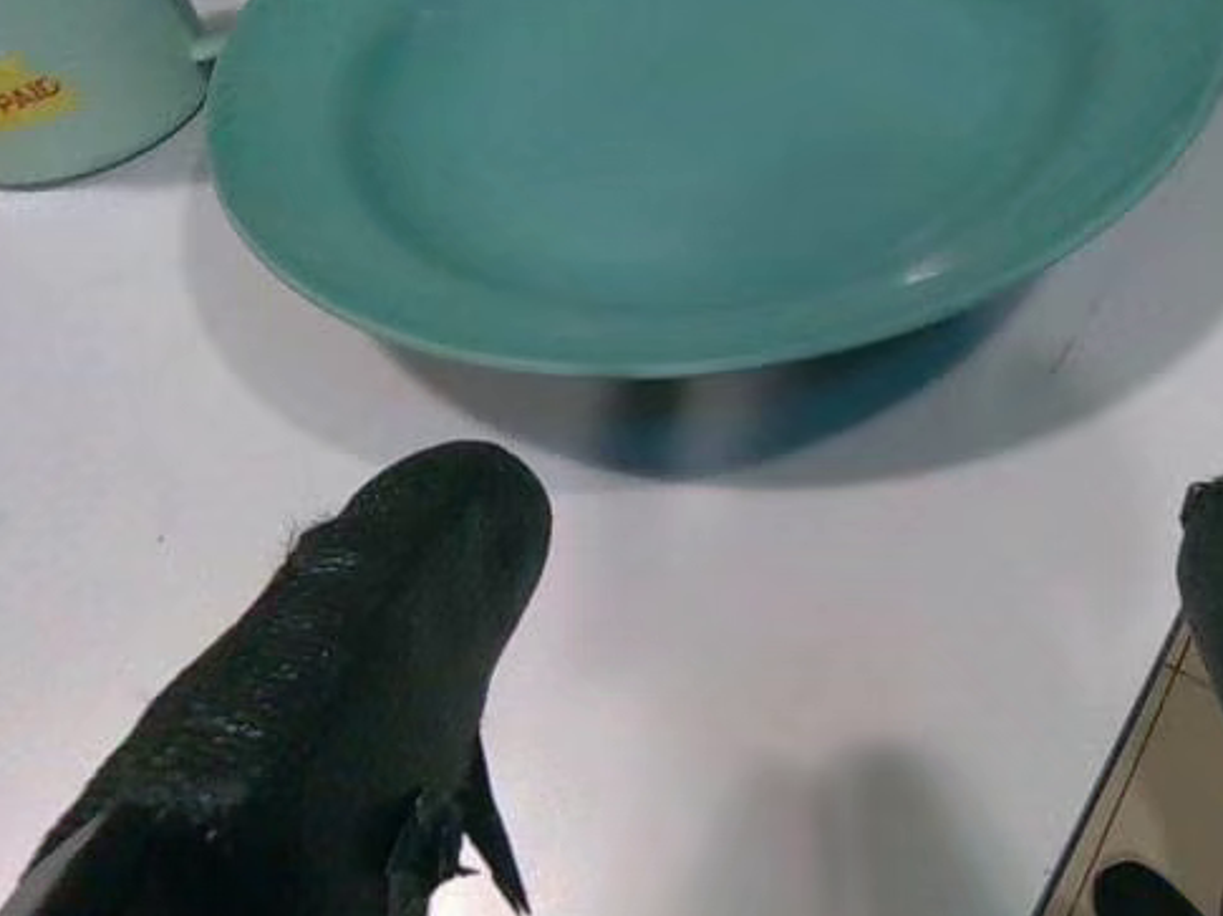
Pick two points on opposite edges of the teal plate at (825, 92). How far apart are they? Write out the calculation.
True size: about 20.3 cm
Opposite edges: (213, 92), (1214, 92)
Apparent size = 1214 - 213 = 1001 px
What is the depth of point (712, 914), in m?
0.153
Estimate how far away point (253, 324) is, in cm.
23.3
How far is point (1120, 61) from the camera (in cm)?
21.3
